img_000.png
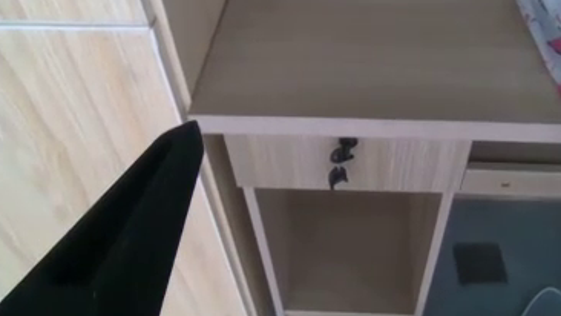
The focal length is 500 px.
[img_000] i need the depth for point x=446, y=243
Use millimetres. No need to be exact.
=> The distance between the lens and point x=446, y=243 is 1099 mm.
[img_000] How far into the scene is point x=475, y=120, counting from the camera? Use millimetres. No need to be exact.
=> Point x=475, y=120 appears at a camera distance of 504 mm.
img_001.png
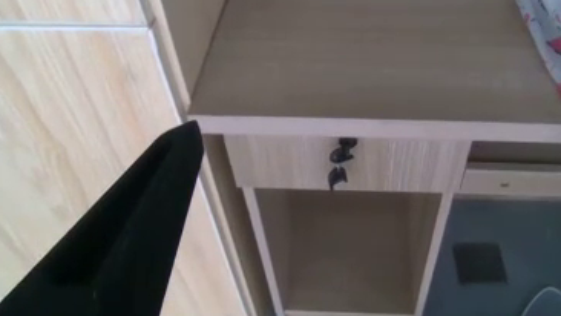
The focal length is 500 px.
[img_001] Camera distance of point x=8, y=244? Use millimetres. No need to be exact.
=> The camera sees point x=8, y=244 at a depth of 752 mm.
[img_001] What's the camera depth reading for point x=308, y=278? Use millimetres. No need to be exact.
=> From where the picture was taken, point x=308, y=278 is about 972 mm away.
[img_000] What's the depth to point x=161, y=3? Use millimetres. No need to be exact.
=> The distance from the camera to point x=161, y=3 comes out to 462 mm.
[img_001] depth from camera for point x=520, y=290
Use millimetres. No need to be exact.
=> Point x=520, y=290 sits 1013 mm from the camera.
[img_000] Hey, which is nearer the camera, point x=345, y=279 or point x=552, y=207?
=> Measured from the camera, the closer of point x=345, y=279 and point x=552, y=207 is point x=345, y=279.
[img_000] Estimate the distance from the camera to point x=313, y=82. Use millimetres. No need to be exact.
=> The distance between the lens and point x=313, y=82 is 557 mm.
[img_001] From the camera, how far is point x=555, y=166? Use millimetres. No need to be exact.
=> From where the picture was taken, point x=555, y=166 is about 564 mm away.
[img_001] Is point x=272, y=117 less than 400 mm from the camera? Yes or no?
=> no
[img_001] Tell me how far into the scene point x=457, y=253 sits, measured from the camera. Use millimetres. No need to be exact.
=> From the look of it, point x=457, y=253 is 1075 mm from the camera.
